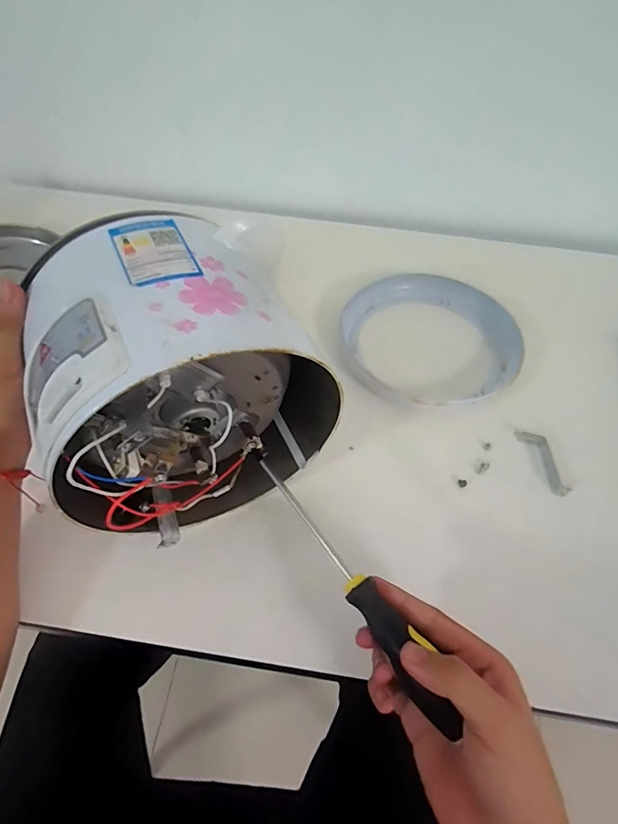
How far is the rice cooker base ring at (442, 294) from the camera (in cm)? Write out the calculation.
Edges: (339, 341), (523, 341)
True span ~ 21.7 cm
Apparent span = 523 - 339 = 184 px
Focal length ~ 440 px
Distance = focal length * true span / apparent span = 440 * 21.7 / 184 = 51.9 cm
